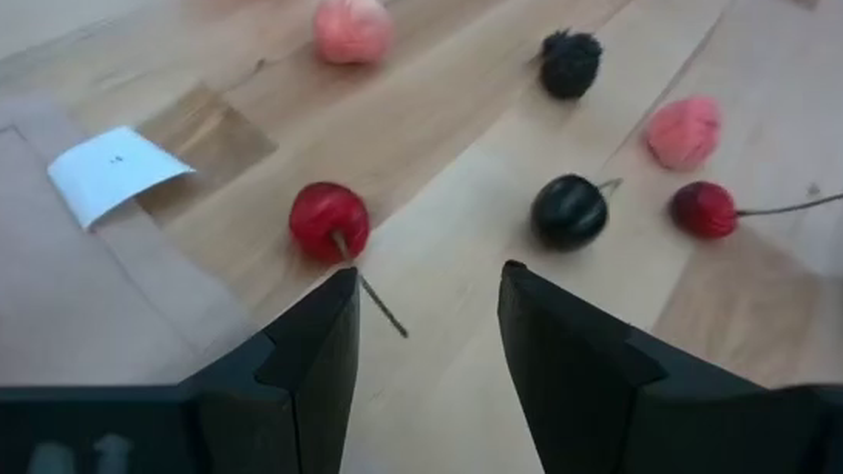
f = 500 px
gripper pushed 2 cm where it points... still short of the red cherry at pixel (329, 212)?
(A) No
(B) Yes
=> B
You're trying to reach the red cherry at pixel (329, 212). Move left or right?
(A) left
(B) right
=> A
